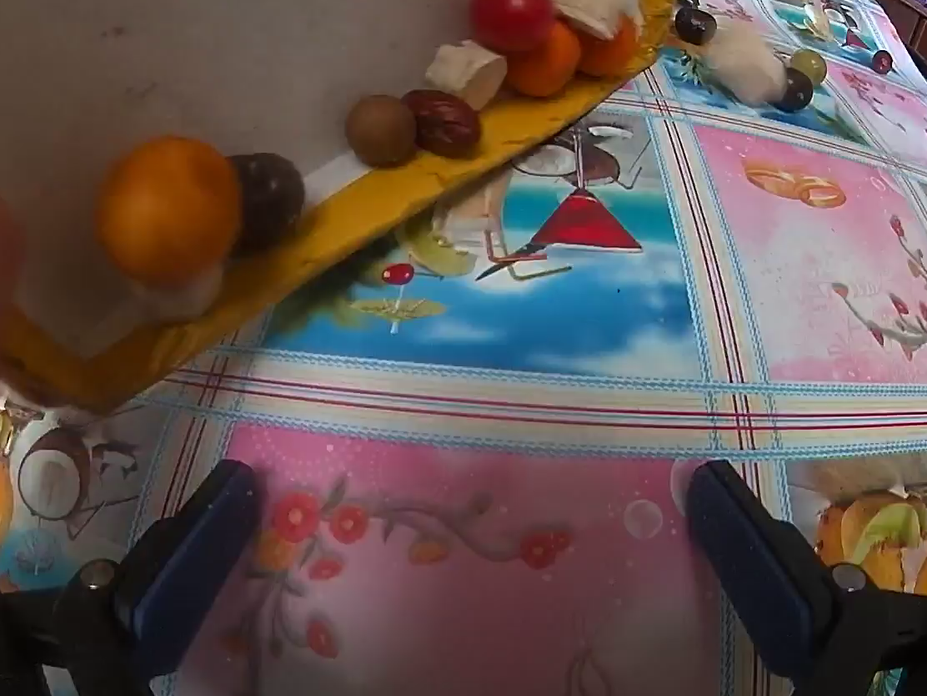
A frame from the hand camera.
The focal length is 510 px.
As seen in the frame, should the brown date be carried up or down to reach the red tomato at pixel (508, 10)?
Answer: up
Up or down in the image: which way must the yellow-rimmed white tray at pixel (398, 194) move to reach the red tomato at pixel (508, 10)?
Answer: up
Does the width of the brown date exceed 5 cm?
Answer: Nope
